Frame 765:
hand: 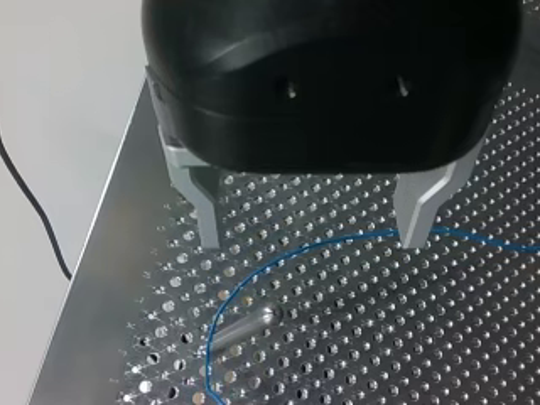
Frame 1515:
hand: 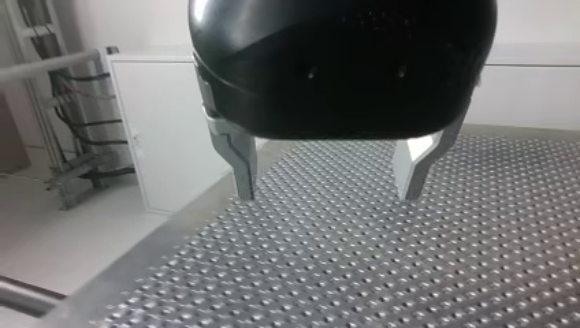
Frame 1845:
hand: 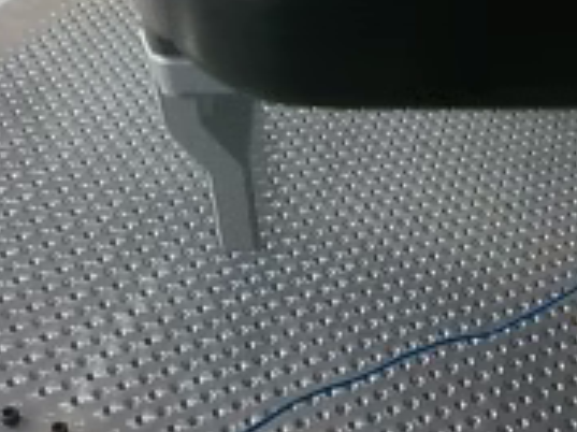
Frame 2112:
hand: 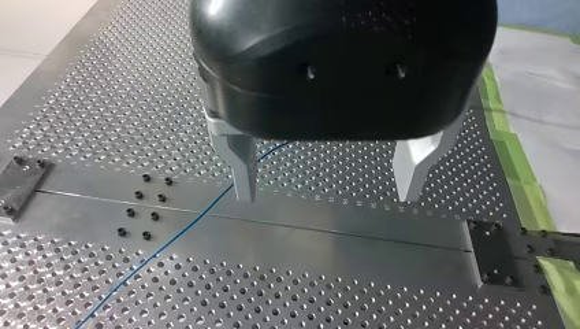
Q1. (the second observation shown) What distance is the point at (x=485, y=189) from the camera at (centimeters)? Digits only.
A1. 54.9

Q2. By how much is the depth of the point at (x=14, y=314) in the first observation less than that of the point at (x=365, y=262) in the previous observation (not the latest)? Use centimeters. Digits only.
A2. 34.6

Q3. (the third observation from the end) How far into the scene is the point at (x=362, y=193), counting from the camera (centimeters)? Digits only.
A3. 55.9

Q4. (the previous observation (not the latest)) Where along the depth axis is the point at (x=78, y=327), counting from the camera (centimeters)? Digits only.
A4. 63.4

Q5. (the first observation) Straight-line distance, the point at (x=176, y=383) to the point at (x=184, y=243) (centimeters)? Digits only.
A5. 10.8

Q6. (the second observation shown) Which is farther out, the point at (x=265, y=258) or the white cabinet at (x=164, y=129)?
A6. white cabinet at (x=164, y=129)

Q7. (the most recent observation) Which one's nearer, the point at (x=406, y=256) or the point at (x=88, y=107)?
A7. point at (x=406, y=256)

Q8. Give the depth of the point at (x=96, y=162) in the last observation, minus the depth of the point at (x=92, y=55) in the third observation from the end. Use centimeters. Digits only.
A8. -138.6

